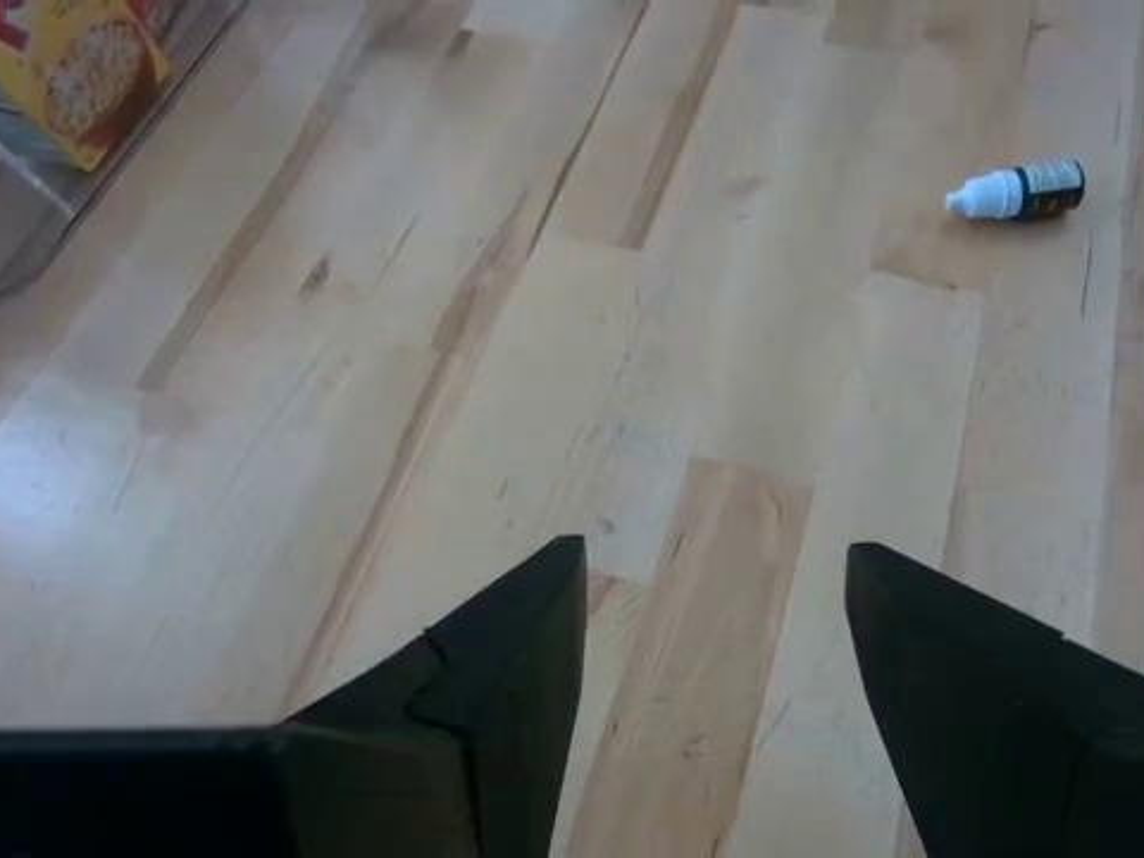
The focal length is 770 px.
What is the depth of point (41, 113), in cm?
32.2
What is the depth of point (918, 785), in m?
0.084
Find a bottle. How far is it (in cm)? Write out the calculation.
Pixel: (1030, 191)
Edge pixels: (959, 189), (1083, 189)
Size in pixels = 1083 − 959 = 124 px
Actual size ≈ 4.5 cm
Distance from the camera = focal length × actual size / size in pixels = 770 × 4.5 / 124 = 27.9 cm
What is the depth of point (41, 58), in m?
0.316
